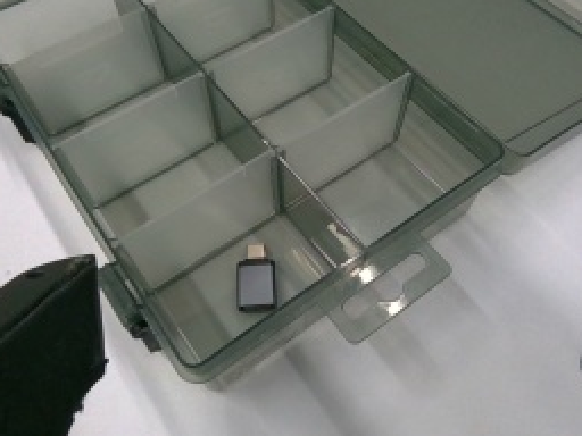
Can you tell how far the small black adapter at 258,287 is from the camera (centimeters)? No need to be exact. ~18 cm
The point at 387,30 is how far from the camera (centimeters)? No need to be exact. ~26 cm
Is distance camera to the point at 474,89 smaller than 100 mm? no
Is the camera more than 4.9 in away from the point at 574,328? yes
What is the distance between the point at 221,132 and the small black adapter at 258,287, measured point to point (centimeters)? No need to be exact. ~7 cm
